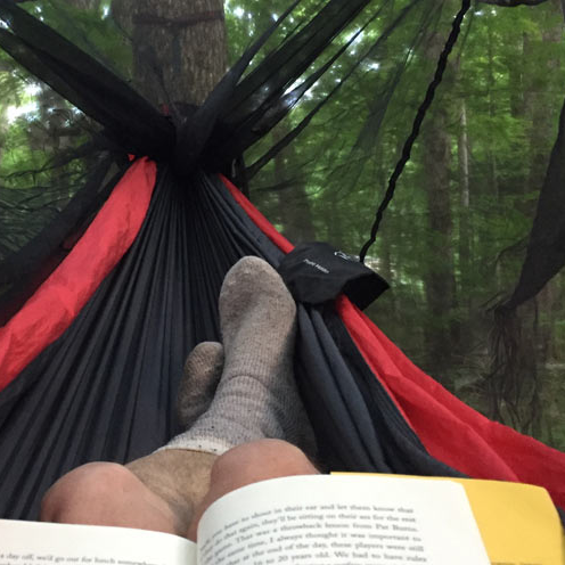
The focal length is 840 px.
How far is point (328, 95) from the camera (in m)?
1.57
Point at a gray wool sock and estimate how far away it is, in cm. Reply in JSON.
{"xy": [252, 368], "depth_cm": 124.8}
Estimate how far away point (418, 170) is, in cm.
148.9
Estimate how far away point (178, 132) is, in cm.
164.1
